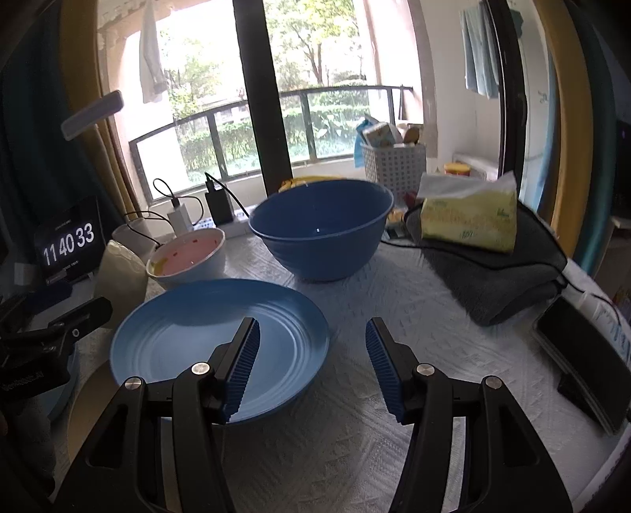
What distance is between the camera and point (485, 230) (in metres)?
0.217

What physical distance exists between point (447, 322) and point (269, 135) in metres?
0.496

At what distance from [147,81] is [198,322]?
4.540 feet

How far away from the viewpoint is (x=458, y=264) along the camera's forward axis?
23.0 centimetres

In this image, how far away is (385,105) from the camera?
175.0cm

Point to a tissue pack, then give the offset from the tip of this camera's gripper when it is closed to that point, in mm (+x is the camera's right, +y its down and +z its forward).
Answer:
(469, 217), offset (171, -81, 94)

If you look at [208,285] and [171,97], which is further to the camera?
[171,97]

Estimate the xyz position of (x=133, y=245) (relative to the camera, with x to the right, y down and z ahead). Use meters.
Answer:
(-0.368, -0.026, 0.402)

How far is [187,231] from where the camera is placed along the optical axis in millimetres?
404

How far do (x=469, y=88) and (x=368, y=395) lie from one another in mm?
1919

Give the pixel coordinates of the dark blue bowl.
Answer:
(322, 233)

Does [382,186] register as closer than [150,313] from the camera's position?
No

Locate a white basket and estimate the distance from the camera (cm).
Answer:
(394, 166), 36.2 cm

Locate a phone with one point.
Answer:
[583, 351]

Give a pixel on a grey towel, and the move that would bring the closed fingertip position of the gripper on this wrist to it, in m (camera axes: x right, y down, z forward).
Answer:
[497, 280], offset (0.184, -0.014, 0.061)

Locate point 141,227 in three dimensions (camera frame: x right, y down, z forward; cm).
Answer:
(-35.0, -6.2, 40.8)

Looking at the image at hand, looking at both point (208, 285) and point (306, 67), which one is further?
point (306, 67)

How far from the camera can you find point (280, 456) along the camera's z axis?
12.8cm

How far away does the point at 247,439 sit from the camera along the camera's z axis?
140 mm

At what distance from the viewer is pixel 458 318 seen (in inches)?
7.81

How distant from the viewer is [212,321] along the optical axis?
233 millimetres

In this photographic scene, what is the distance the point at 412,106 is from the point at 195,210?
2101 mm

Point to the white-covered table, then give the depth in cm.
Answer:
(394, 299), 23.8 cm
